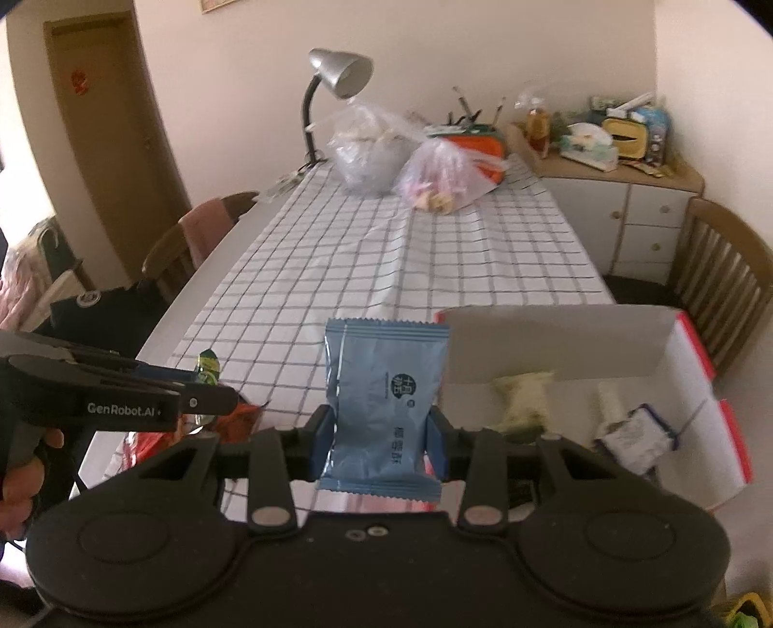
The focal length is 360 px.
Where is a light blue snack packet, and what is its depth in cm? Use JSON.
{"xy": [385, 367], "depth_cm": 14.5}
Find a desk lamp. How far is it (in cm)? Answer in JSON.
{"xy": [344, 73], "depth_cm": 72.0}
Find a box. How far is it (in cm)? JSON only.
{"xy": [648, 349], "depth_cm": 32.8}
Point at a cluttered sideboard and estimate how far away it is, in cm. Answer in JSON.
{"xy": [626, 214], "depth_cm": 83.2}
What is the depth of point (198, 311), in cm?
60.0
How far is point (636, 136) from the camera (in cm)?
79.3
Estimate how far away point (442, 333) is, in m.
0.144
